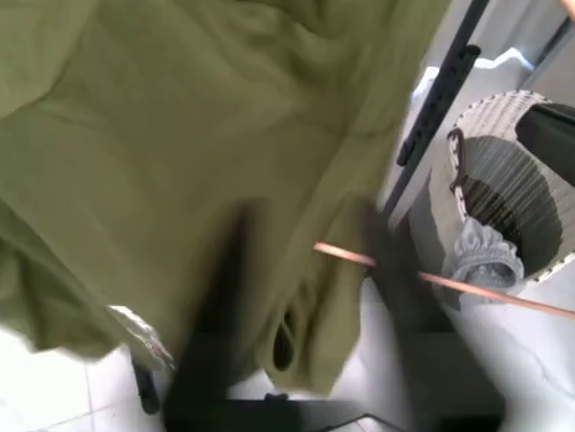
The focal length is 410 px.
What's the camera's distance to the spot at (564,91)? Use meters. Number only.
1.480
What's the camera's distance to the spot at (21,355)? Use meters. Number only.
1.063
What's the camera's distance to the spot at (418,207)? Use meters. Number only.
1.052
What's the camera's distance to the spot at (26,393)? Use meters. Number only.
1.019
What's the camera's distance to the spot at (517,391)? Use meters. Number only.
1.100
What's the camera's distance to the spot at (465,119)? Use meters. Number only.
0.974
